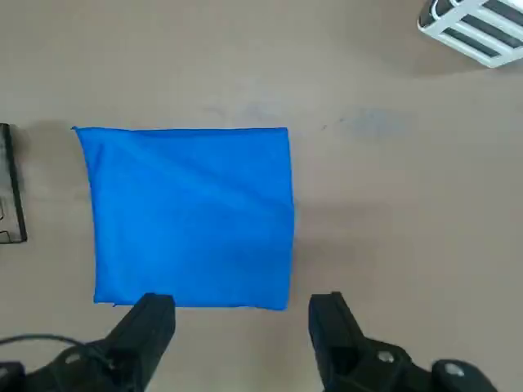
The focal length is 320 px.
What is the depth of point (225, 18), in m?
0.547
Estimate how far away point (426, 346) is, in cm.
64.0
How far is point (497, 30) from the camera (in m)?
0.465
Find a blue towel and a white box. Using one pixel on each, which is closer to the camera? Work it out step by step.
Blue towel: at (192, 216), depth ≈ 60.0 cm
White box: at (478, 24), depth ≈ 47.2 cm
Comparison: 47.2 < 60.0
Closer to the camera: white box
